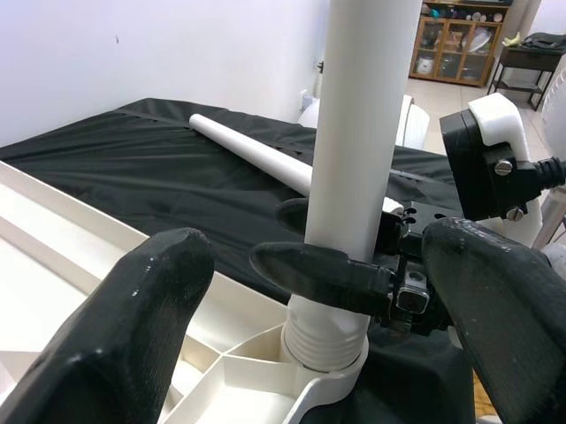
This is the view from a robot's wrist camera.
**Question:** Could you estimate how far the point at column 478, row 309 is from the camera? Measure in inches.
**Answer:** 3.1

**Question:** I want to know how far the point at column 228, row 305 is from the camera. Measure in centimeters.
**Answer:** 26.6

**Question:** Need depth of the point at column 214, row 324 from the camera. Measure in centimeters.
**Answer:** 25.8

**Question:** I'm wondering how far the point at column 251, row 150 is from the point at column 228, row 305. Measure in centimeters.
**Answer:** 25.9

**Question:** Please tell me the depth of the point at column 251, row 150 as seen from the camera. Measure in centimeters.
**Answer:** 47.7

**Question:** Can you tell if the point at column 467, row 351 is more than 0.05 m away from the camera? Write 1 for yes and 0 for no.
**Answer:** 1

